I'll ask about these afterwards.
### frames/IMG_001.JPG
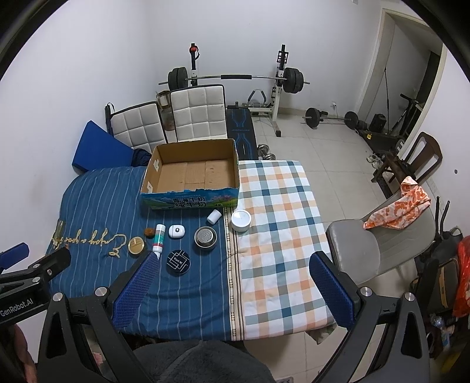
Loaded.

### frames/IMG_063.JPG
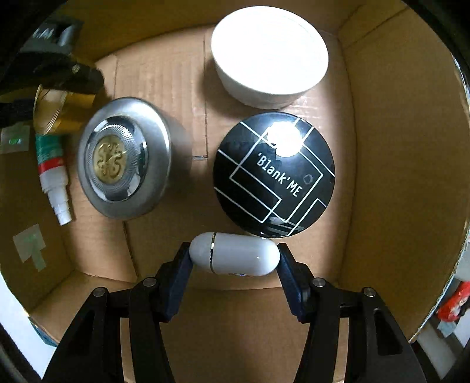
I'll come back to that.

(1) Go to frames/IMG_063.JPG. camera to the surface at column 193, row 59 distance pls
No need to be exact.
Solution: 10 centimetres
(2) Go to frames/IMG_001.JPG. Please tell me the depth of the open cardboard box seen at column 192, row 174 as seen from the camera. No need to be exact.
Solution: 74 centimetres
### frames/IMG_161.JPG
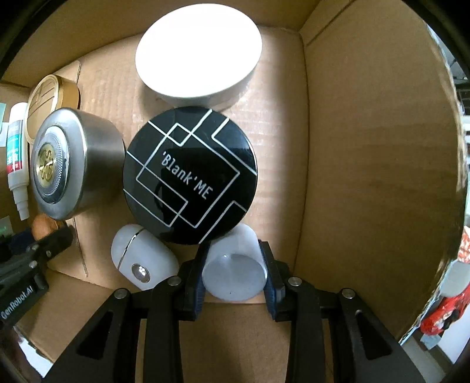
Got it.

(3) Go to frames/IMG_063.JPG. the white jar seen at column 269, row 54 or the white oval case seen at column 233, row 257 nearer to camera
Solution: the white jar
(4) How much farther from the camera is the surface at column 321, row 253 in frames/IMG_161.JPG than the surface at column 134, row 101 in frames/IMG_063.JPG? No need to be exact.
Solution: 3 centimetres
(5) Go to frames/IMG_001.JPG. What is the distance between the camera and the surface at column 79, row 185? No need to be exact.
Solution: 64 centimetres
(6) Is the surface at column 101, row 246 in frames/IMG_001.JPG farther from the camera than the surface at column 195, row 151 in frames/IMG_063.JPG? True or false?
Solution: true
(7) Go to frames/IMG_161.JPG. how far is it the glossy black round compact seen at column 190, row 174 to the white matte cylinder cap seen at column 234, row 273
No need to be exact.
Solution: 5 centimetres
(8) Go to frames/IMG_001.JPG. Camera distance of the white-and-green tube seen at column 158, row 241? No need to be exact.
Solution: 55 centimetres
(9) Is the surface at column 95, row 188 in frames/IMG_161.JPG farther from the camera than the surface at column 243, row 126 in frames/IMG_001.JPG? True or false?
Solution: false
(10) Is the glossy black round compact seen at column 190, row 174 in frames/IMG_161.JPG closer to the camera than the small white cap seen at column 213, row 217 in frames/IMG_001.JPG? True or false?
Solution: true
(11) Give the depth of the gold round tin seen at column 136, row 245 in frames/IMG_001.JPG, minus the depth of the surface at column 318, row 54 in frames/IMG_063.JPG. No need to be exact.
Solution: 47 centimetres
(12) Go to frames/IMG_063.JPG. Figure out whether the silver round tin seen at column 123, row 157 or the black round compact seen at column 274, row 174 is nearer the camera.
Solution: the silver round tin
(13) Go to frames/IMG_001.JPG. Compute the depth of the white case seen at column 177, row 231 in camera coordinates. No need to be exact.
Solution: 58 centimetres
